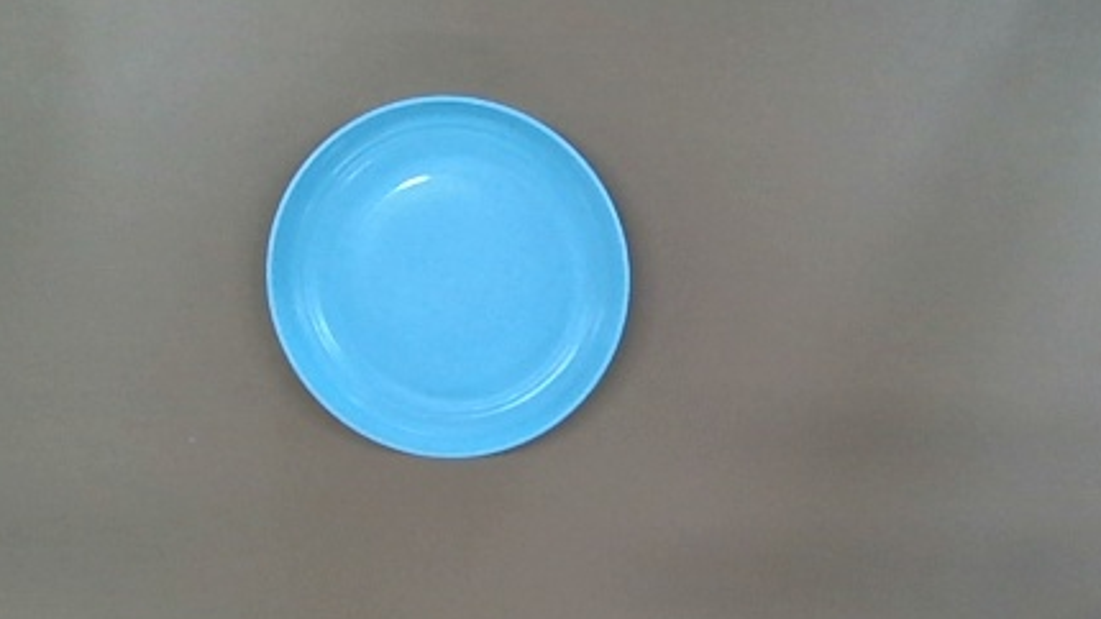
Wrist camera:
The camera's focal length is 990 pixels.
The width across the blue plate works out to 0.20 m.
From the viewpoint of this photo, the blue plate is 0.56 m away.
